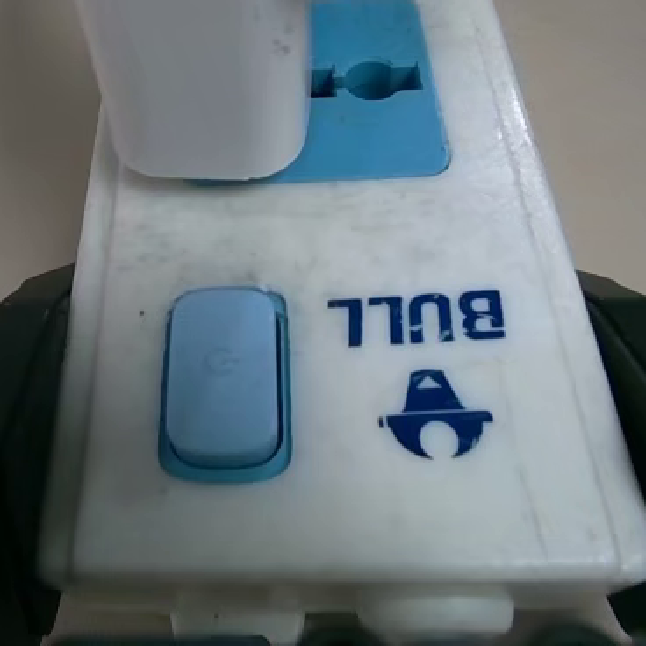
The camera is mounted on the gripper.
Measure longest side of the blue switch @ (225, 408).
Estimated 2.0 centimetres.
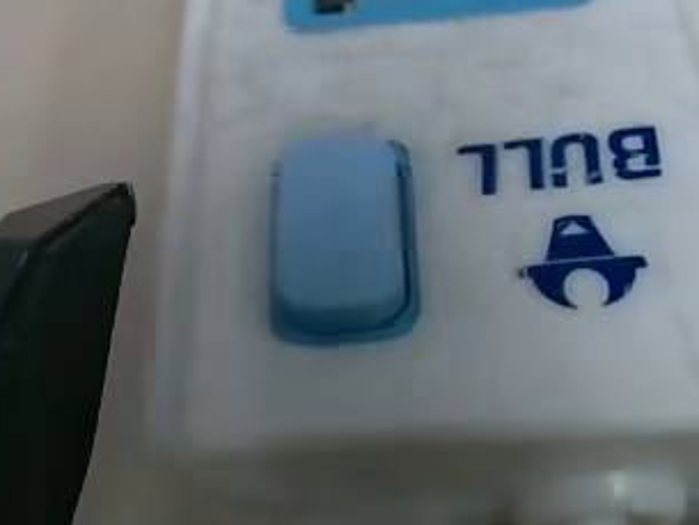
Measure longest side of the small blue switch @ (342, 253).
Estimated 1.9 centimetres.
